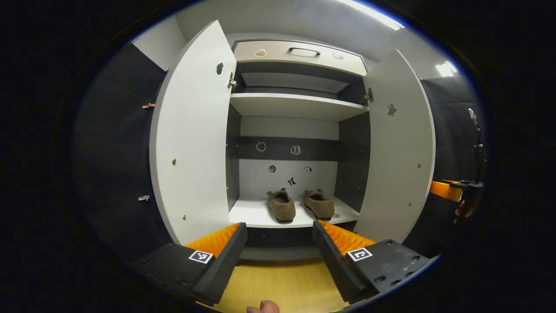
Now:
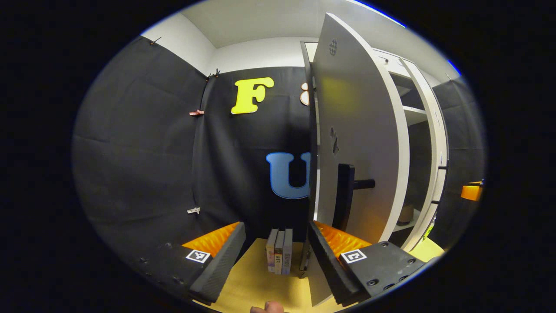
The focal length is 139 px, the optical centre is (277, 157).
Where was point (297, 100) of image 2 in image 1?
hidden
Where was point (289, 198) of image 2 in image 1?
hidden
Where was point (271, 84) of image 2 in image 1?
hidden
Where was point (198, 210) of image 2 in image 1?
[147, 197]
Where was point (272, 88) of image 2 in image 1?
hidden
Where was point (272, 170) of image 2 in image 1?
hidden
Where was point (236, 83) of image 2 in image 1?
hidden
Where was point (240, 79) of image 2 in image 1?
hidden
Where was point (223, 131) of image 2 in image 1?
hidden
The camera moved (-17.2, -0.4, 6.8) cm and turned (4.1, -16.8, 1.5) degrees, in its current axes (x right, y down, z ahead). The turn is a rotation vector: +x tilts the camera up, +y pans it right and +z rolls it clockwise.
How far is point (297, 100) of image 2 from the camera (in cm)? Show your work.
Same point in image 1: hidden, so can't triangulate
Depth by eye ≈ 83.5 cm
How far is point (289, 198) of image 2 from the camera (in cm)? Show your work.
Same point in image 1: hidden, so can't triangulate
Depth by eye ≈ 84.0 cm
